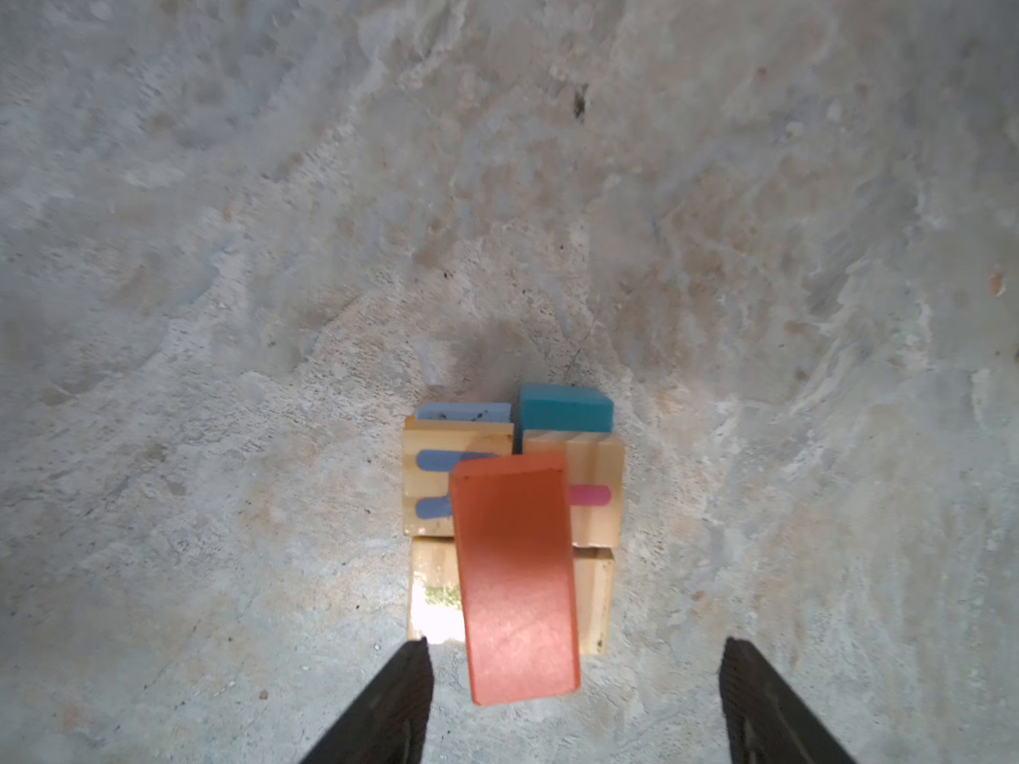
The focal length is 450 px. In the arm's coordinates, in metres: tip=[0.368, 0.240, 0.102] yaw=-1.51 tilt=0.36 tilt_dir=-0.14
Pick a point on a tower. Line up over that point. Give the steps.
Tower: pixel (510, 507)
Where the gripper would land: (560, 602)
Offset right in the image ≈ -0.014 m
Offset up in the image ≈ 0.025 m
Image right, in the arm's axes = (cos(yaw), sin(yaw)) = (cos(-1.51), sin(-1.51)) = (0.061, -0.998)
Image up, in the arm's axes = (-sin(yaw), cos(yaw)) = (0.998, 0.061)
Move = offset right × image right + offset up × image up = -0.014 × (0.061, -0.998) + 0.025 × (0.998, 0.061) = (0.024, 0.015) m
Goal = tip + move = (0.368, 0.240) + (0.024, 0.015) = (0.392, 0.255) m
Length of the move = √(0.024² + 0.015²) = 0.028 m
Already lined up (within 0.02 m)? 0.028 ≥ 0.02, so no
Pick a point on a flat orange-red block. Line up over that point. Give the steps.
Flat orange-red block: pixel (514, 582)
Where the gripper would land: (560, 602)
Offset right in the image ≈ -0.013 m
Offset up in the image ≈ 0.006 m
Image right, in the arm's axes = (cos(yaw), sin(yaw)) = (cos(-1.51), sin(-1.51)) = (0.061, -0.998)
Image up, in the arm's axes = (-sin(yaw), cos(yaw)) = (0.998, 0.061)
Move = offset right × image right + offset up × image up = -0.013 × (0.061, -0.998) + 0.006 × (0.998, 0.061) = (0.005, 0.013) m
Goal = tip + move = (0.368, 0.240) + (0.005, 0.013) = (0.373, 0.253) m
Length of the move = √(0.005² + 0.013²) = 0.014 m
Already lined up (within 0.02 m)? 0.014 < 0.02, so yes
